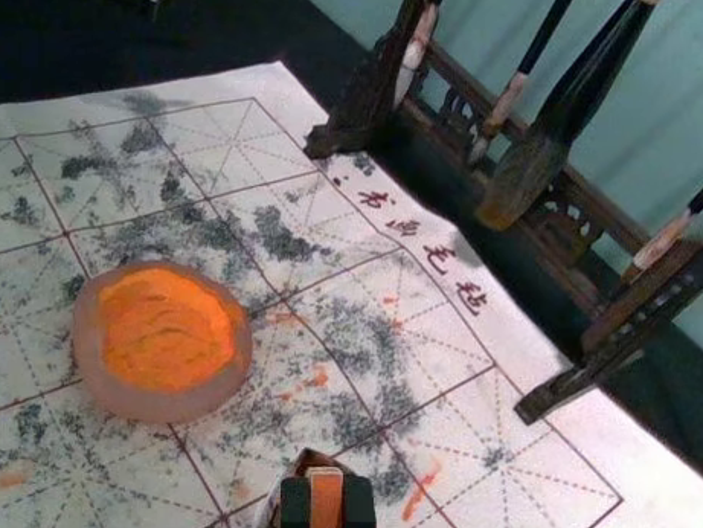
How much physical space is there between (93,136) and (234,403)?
0.778ft

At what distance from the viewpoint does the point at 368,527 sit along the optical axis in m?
0.141

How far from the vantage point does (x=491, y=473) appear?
1.065 ft

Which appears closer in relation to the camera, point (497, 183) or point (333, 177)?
point (497, 183)

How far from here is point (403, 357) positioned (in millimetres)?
359

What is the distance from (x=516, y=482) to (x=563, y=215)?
156 millimetres

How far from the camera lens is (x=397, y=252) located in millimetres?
415

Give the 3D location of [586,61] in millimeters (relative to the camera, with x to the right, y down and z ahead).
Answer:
(115, -99, 312)

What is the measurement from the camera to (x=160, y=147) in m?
0.435

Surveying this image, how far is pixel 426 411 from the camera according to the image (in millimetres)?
340

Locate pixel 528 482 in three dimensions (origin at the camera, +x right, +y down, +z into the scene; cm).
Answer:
(9.6, 11.9, 32.7)

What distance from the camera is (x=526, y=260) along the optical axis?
0.453m

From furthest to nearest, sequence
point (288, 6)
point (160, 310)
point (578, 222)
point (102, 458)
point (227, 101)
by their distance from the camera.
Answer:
1. point (288, 6)
2. point (227, 101)
3. point (578, 222)
4. point (160, 310)
5. point (102, 458)

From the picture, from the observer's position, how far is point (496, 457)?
0.333 meters

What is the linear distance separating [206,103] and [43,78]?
0.125 m

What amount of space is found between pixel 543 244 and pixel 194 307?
213mm

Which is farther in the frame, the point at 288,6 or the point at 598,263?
the point at 288,6

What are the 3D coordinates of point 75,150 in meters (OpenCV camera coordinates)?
(-0.193, -0.080, 0.409)

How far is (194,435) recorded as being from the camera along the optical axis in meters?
0.291

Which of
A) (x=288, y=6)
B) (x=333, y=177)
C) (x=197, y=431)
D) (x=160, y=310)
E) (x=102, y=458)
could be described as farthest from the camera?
(x=288, y=6)

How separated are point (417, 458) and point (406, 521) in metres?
0.035

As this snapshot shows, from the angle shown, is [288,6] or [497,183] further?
[288,6]

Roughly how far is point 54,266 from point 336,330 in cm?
17.0
